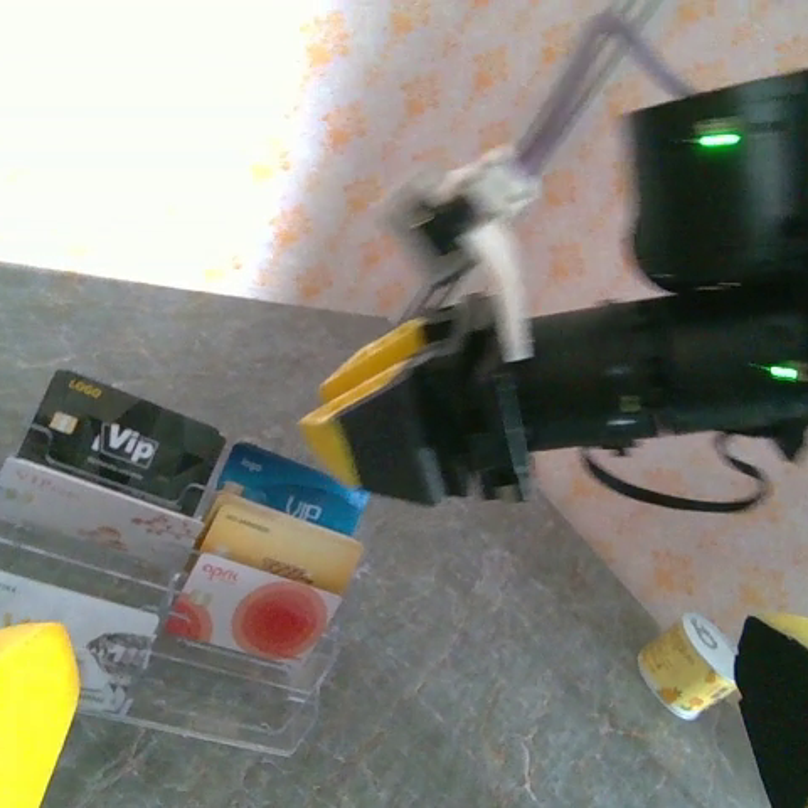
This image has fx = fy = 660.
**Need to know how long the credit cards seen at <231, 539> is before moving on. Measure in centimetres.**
9.0

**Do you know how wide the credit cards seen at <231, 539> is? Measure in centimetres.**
3.3

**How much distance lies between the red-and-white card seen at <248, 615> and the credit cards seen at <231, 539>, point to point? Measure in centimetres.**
4.6

